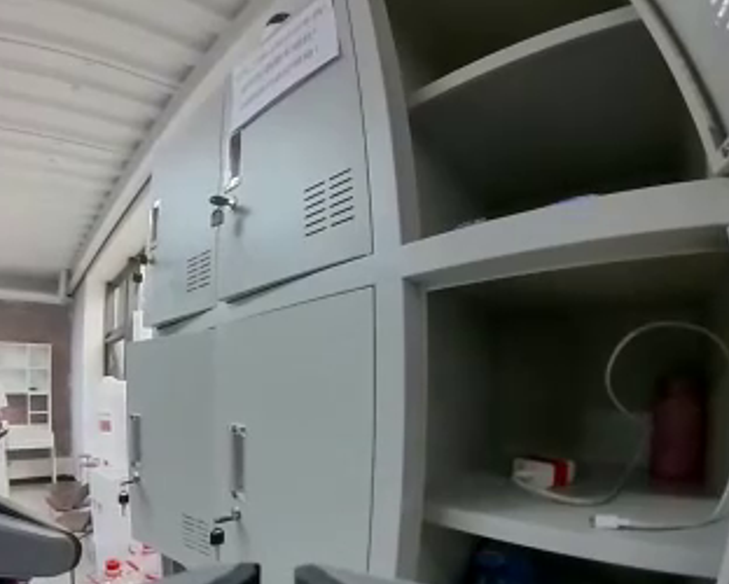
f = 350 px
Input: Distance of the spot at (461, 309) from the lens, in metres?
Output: about 0.495 m
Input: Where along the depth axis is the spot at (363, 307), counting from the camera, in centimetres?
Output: about 34.7 cm
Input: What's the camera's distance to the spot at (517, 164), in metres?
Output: about 0.532 m
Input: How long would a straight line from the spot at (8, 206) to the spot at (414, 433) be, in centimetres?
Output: about 379.2 cm
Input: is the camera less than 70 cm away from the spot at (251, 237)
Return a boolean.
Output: true
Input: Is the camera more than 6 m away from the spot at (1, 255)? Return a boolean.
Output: false
